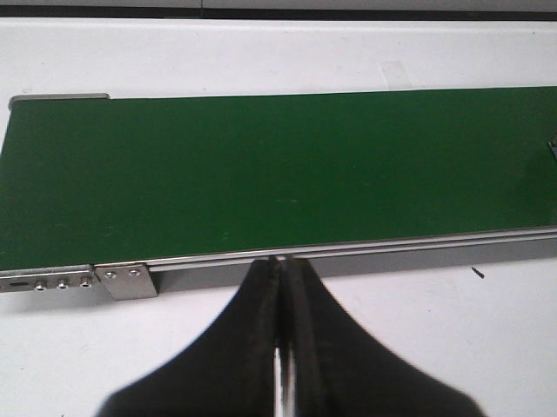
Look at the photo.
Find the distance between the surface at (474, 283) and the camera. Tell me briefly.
Close to 38.3 centimeters.
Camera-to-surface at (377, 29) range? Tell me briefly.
The depth is 55.3 centimeters.
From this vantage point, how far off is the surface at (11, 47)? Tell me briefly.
47.4 centimeters or so.
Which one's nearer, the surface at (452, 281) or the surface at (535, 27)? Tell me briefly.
The surface at (452, 281) is the nearer one.
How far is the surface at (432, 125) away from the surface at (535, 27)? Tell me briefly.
It comes to 33.8 centimeters.
